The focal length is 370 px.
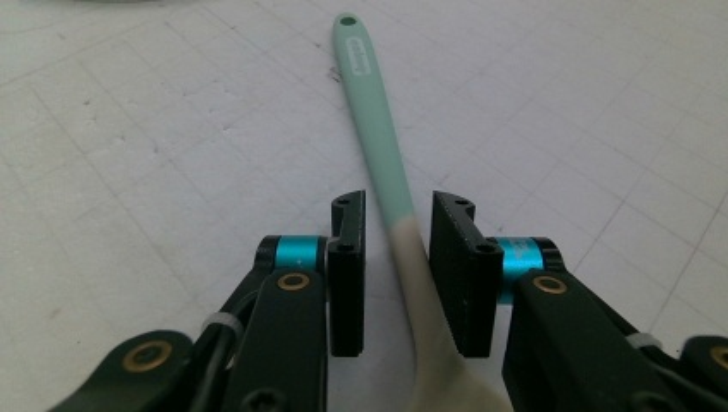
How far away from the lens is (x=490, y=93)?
150 millimetres

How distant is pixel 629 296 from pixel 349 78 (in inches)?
4.68

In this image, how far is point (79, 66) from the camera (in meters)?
0.151

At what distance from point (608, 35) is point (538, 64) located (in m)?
0.045

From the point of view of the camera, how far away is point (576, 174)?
0.130 metres

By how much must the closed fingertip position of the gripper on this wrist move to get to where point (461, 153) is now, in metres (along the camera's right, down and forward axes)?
(0.025, -0.026, 0.020)

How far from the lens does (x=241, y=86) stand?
5.79 inches

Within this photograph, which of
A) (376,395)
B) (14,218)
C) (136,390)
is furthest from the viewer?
(14,218)

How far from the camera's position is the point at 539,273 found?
0.227 ft

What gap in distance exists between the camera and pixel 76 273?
10.6 cm

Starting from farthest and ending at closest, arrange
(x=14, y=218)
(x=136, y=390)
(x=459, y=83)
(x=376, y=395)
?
(x=459, y=83) > (x=14, y=218) > (x=376, y=395) > (x=136, y=390)

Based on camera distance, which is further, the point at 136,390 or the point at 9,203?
the point at 9,203

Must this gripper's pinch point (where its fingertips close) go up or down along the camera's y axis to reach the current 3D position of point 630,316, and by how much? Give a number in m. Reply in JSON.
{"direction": "down", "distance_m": 0.024}

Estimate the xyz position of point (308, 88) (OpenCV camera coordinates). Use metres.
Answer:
(-0.022, -0.047, 0.148)

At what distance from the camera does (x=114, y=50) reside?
0.156 meters

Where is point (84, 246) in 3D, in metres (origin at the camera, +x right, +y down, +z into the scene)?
(-0.083, 0.012, 0.110)

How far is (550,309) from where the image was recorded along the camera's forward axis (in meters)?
0.061

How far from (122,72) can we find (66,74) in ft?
0.071

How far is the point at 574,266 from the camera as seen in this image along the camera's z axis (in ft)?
0.368

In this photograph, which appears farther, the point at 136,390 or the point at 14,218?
the point at 14,218

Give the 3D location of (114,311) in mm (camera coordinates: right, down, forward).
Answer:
(-68, 29, 101)

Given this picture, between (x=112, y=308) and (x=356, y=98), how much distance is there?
0.335 ft

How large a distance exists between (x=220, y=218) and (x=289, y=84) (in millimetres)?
63

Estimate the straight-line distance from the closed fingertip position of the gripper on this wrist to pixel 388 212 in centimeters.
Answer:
0.6

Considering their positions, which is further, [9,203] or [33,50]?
[33,50]

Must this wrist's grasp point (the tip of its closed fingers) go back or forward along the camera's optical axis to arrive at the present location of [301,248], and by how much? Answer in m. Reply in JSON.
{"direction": "back", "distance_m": 0.034}

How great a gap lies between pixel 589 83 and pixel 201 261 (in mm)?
164
